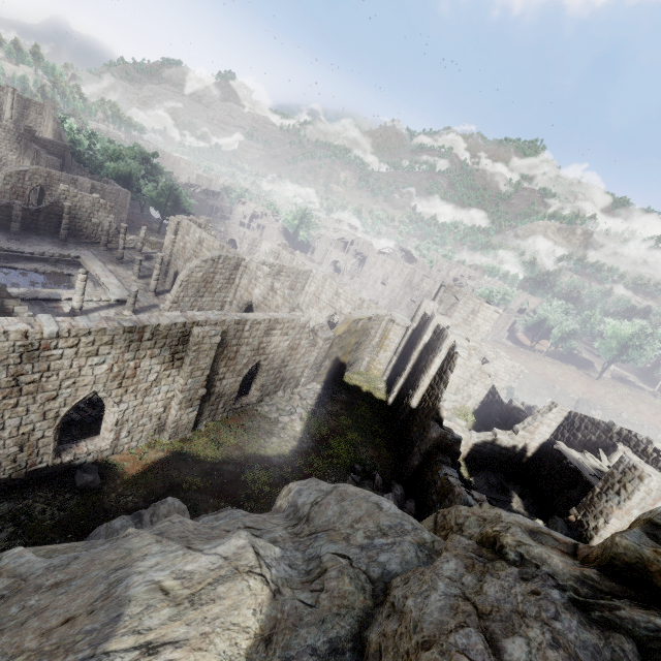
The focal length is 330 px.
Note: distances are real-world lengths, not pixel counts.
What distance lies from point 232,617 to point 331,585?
3.97ft

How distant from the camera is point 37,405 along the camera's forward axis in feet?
35.6

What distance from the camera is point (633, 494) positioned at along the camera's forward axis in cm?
1190

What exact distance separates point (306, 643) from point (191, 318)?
41.4ft

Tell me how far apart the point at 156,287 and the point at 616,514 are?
109 ft

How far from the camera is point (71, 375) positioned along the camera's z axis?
11180 mm

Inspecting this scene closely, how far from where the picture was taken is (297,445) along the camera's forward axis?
1912cm

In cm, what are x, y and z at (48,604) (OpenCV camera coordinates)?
(-288, 280, 337)

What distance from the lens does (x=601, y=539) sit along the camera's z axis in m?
12.5

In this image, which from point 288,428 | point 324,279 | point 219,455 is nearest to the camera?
point 219,455

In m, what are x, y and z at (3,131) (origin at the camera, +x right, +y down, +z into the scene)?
(-48.12, -29.27, 48.66)

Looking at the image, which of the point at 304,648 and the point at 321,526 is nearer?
the point at 304,648

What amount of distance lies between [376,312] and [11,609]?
27.0m

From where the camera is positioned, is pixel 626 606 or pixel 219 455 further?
pixel 219 455

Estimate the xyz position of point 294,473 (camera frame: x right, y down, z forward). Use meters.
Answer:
(-1.84, 7.39, 17.08)

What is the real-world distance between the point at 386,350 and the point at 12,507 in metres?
26.2

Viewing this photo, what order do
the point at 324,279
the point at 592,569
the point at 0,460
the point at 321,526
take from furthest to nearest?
the point at 324,279
the point at 0,460
the point at 321,526
the point at 592,569

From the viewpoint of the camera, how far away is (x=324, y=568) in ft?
13.9

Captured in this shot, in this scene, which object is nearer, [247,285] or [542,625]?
[542,625]

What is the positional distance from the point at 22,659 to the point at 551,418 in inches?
1043

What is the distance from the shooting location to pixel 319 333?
2280 centimetres

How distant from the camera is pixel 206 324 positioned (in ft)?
47.9

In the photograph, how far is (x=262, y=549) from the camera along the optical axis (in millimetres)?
4281
